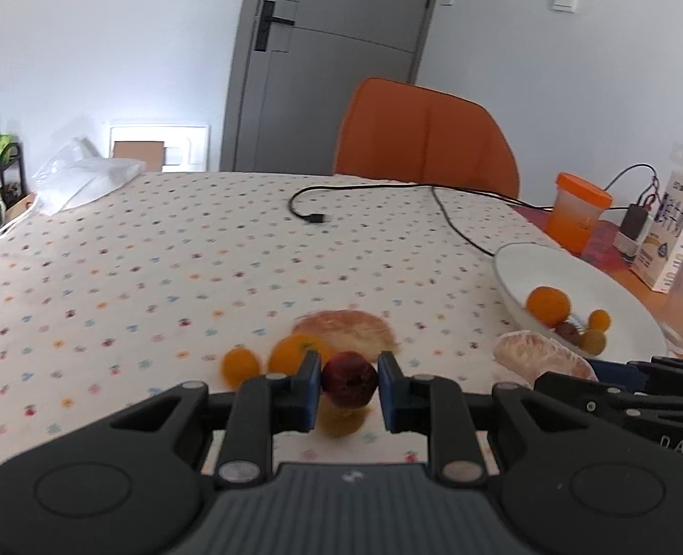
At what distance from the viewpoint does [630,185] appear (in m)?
0.785

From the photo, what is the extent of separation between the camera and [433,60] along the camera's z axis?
5.131 ft

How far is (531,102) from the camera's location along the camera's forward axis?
107.9cm

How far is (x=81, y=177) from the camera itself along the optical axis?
1.122 ft

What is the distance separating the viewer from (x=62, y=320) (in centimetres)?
21.7

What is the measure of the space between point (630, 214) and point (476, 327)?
0.575 m

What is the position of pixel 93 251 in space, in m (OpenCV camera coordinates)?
(-0.224, -0.022, 0.291)

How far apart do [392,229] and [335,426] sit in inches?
11.61

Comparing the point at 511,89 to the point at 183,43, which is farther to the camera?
the point at 183,43

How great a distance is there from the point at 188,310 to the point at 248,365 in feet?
0.274

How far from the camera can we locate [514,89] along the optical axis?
3.746ft

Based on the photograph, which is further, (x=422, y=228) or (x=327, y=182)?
(x=327, y=182)

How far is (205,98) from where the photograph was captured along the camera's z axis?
147.2cm

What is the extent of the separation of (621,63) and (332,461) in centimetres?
118.4

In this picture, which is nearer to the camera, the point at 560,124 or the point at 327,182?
the point at 327,182

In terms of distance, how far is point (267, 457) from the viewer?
0.215 feet

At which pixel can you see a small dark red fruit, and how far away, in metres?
[350,379], 0.134 metres

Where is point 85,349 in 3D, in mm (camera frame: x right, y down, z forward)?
(-166, 47, 204)
